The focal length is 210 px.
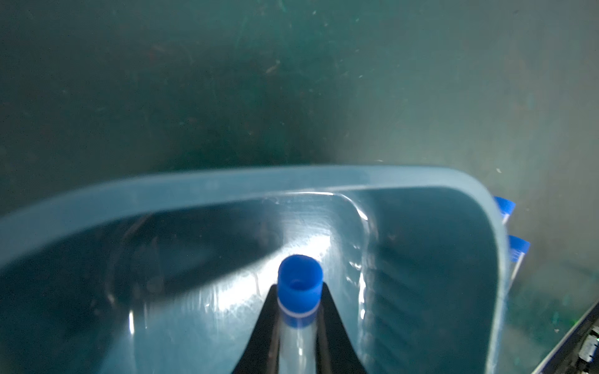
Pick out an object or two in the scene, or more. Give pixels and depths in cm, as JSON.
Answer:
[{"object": "blue tub", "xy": [227, 185], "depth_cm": 4.1}]

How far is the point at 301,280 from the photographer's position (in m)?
0.065

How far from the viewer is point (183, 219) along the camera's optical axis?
0.093 m

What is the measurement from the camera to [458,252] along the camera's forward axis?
0.088 meters

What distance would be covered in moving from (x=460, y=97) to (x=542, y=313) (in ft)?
0.975

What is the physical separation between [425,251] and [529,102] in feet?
0.623

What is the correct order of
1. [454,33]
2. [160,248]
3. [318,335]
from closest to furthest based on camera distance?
[318,335]
[160,248]
[454,33]

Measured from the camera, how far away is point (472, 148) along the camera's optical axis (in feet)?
0.538

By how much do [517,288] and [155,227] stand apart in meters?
0.337

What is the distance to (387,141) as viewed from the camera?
133 millimetres

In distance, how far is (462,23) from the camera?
14.2cm

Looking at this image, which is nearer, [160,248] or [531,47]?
[160,248]

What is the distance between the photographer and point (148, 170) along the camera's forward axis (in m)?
0.090

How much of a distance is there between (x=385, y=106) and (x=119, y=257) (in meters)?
0.153

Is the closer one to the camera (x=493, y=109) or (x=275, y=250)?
(x=275, y=250)

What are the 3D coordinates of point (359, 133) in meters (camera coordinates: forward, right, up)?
(0.125, 0.037, 0.026)

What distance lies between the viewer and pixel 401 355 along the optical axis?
0.119 m

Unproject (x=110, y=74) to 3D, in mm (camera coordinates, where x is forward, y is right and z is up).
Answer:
(81, -72, 39)
